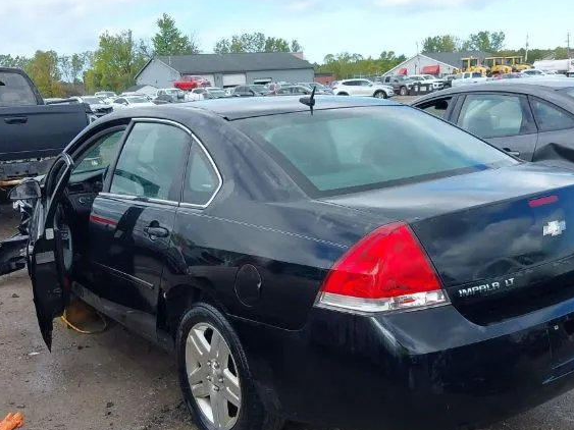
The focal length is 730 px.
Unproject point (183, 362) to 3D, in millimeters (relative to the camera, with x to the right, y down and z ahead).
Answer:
(-510, 722, 3587)

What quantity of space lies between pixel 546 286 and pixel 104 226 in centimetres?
250

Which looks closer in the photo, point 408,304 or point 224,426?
point 408,304

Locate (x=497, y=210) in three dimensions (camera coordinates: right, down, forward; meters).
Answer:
(0.79, -0.02, 2.75)

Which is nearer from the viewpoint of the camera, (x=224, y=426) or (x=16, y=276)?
(x=224, y=426)

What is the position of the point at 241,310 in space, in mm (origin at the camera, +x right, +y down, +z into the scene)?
(-190, 396, 3041)

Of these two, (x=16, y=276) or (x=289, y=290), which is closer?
(x=289, y=290)

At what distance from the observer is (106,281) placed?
426cm

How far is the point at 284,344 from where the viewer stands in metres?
2.82

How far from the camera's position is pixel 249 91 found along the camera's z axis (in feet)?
140

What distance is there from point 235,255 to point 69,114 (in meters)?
6.12

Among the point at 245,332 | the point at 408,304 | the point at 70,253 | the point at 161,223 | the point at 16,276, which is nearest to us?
the point at 408,304

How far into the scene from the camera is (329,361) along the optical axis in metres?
2.66

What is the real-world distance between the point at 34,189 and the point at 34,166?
4077 millimetres

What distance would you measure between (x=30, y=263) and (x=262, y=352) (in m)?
1.91

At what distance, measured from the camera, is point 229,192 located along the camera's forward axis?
3286 millimetres

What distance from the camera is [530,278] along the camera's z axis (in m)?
2.74

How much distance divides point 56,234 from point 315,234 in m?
2.04

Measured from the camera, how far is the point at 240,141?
3.41 meters

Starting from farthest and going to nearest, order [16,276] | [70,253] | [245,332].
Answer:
1. [16,276]
2. [70,253]
3. [245,332]

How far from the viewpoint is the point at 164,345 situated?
12.6ft

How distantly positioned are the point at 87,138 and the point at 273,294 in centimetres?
230

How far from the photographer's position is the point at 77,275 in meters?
4.70
